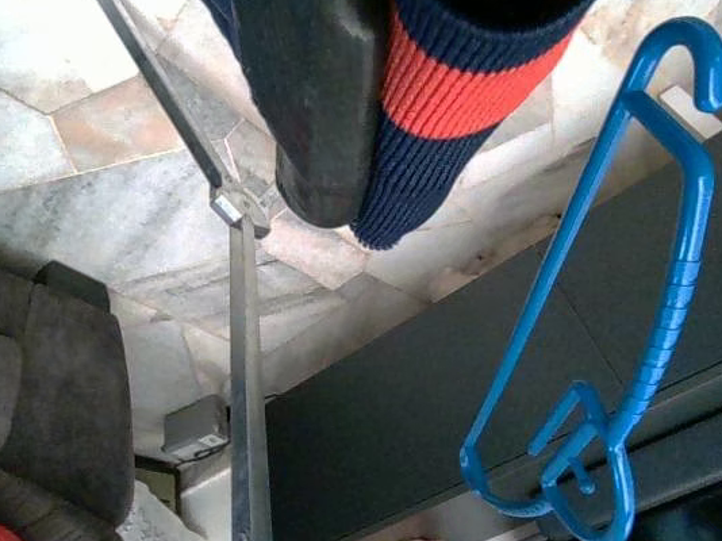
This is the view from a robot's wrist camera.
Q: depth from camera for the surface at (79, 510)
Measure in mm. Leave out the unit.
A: 716
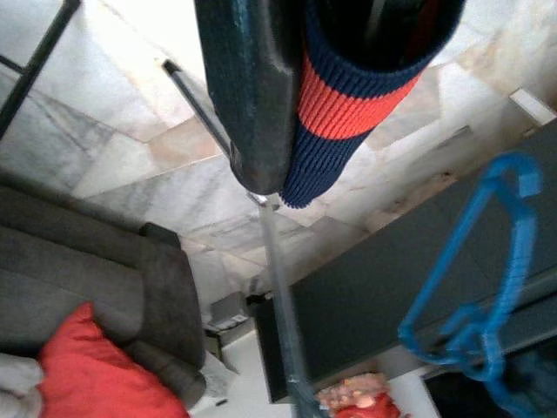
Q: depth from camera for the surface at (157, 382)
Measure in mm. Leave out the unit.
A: 739
